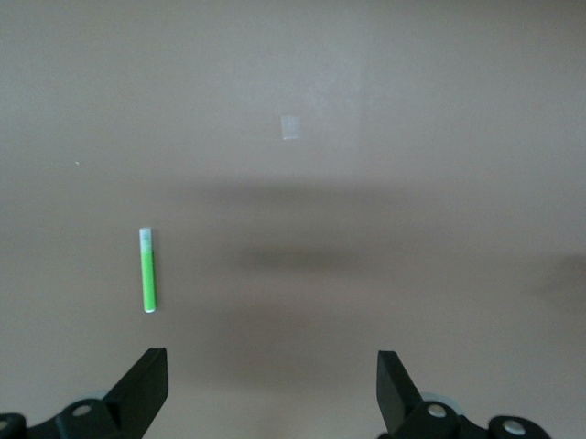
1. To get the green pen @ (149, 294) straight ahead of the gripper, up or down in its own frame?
down
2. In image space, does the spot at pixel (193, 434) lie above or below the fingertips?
below
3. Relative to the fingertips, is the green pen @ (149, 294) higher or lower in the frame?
higher
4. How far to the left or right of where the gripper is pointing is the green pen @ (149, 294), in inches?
8.4 in left
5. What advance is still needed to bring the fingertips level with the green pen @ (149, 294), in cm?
36.9 cm
